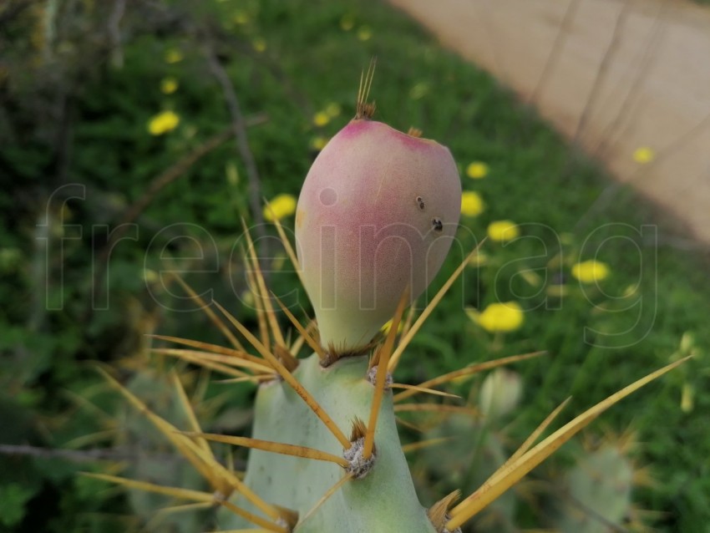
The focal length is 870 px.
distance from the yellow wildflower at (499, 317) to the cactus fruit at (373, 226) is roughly 10 inches
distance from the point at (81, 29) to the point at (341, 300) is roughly 15 inches
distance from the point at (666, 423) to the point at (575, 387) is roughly 2 inches
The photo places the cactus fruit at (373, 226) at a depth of 9 inches.
